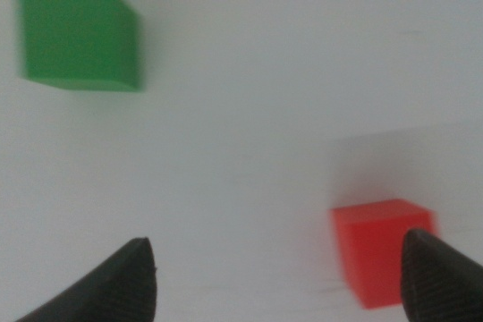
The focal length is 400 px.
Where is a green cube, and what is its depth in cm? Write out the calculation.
Location: (79, 48)
Edge pixels: (22, 45), (137, 45)
Apparent size = 137 − 22 = 115 px
Real size ≈ 6.3 cm
Distance = focal length × real size ÷ apparent size = 400 × 6.3 ÷ 115 = 21.9 cm
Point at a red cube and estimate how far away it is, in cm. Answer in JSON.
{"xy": [373, 224], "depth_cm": 21.7}
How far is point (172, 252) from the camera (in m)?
0.270
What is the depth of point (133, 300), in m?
0.102
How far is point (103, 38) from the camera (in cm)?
21.7
